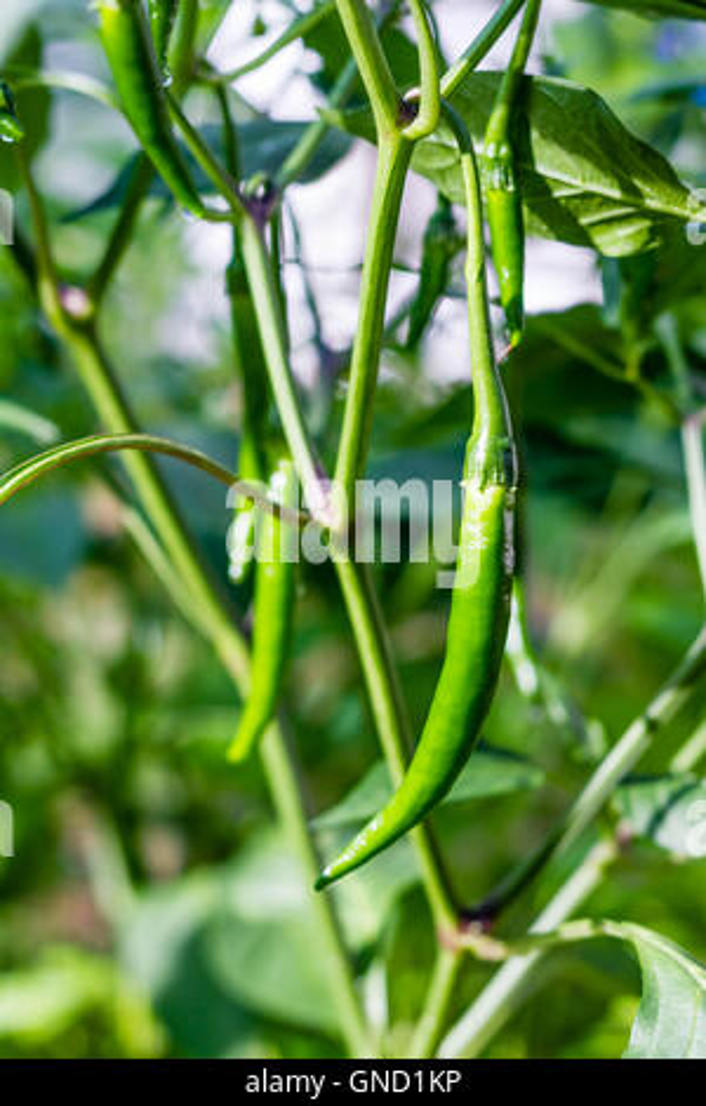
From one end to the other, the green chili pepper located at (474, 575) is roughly 10.4 centimeters.
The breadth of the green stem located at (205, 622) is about 0.6 centimeters.
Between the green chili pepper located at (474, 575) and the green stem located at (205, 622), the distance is 12.8 centimeters.
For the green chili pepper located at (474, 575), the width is 0.7 centimeters.
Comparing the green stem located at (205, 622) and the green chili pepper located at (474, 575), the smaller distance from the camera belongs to the green chili pepper.
